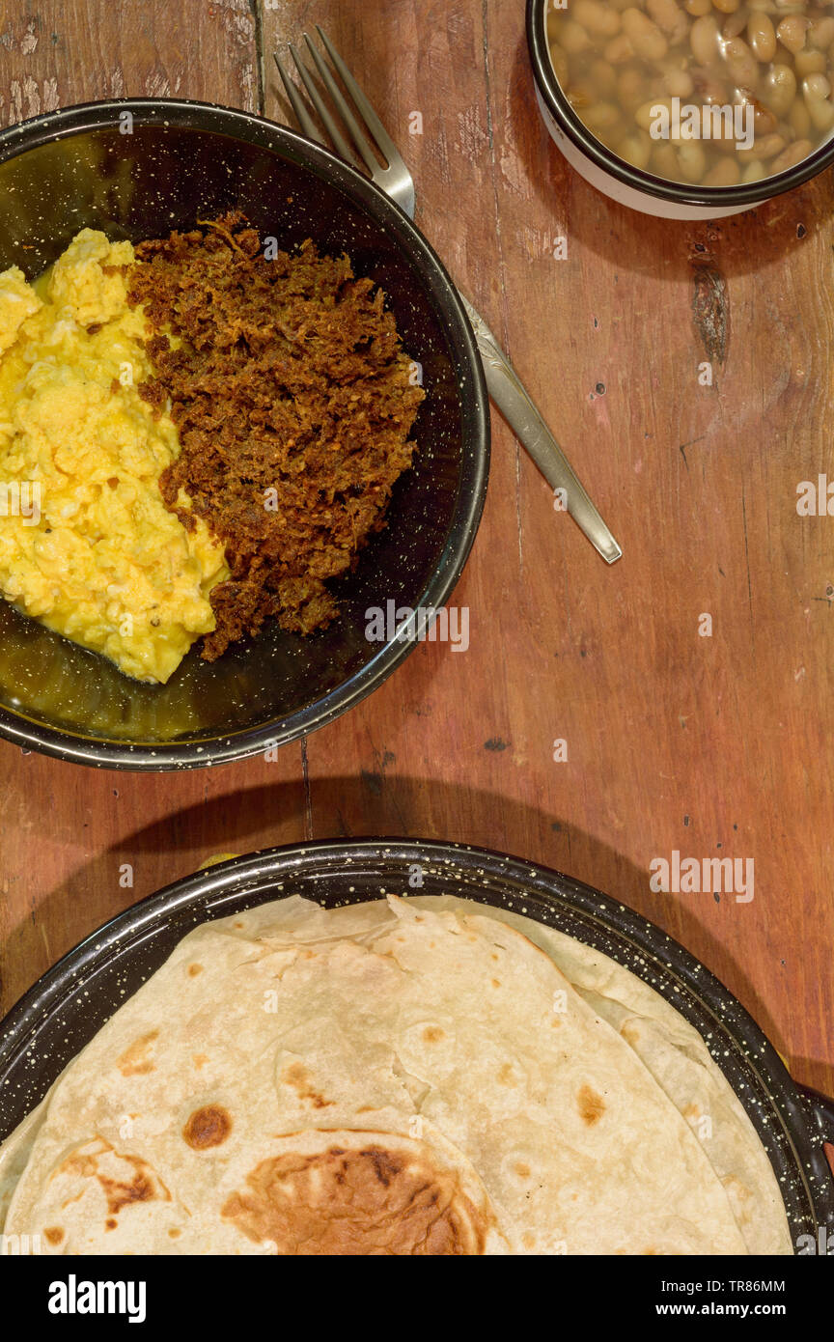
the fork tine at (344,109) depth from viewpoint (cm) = 44.0
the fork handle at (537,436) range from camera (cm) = 45.6
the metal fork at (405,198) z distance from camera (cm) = 44.8
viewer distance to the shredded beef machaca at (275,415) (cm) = 40.3
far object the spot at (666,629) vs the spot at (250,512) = spot at (666,629)
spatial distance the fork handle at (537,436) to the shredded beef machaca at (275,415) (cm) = 9.3
